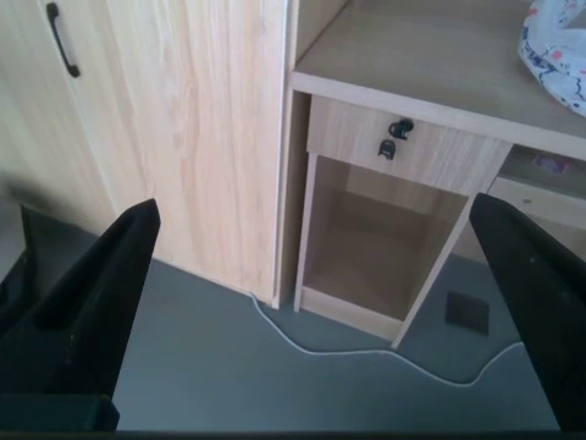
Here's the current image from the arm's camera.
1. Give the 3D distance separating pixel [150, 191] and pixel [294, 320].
49.0 cm
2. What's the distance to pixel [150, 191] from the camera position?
87.5 cm
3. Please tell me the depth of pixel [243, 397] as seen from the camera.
92.8 cm
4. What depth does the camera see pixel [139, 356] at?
96.5 cm
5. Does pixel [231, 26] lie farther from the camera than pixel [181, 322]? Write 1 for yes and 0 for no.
0
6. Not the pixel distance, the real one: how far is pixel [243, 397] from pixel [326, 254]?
40.2 cm
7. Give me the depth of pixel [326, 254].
106.0 cm
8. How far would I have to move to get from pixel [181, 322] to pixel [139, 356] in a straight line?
12.6 cm
